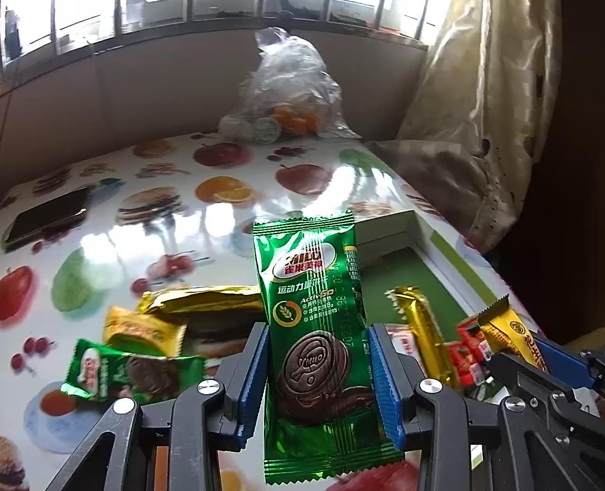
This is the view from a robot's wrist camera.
Between the spot at (368, 359) and the spot at (444, 76), the one more in the foreground is the spot at (368, 359).
For the spot at (532, 237) versus the spot at (512, 340), closer to the camera is the spot at (512, 340).
The distance between the lens and the spot at (86, 394) is sixteen centimetres.
In this image, the depth of the spot at (456, 146) is roughly fifty-nine centimetres.
